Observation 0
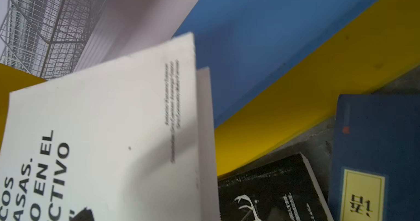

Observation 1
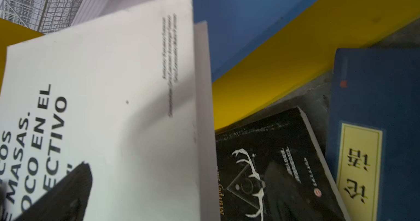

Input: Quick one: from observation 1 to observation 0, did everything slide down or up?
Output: down
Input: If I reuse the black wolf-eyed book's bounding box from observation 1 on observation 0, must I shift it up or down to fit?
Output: down
